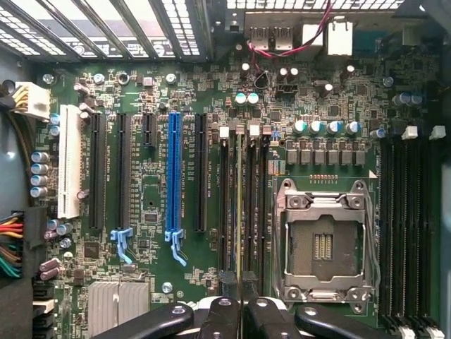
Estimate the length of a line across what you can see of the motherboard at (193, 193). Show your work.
True size ≈ 32.0 cm
Endpoints: (35, 198), (439, 186)
Apparent size = √((439 - 35)² + (198 - 186)²) = 404 px
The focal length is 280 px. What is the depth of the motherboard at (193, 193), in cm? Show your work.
Distance = focal length · true size / apparent size = 280 · 32.0 / 404 = 22.2 cm
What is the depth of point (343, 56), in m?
0.193
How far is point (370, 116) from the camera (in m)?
0.217
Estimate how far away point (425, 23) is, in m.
0.190
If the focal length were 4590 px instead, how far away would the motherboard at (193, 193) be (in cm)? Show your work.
Distance = focal length · true size / apparent size = 4590 · 32.0 / 404 = 363.6 cm
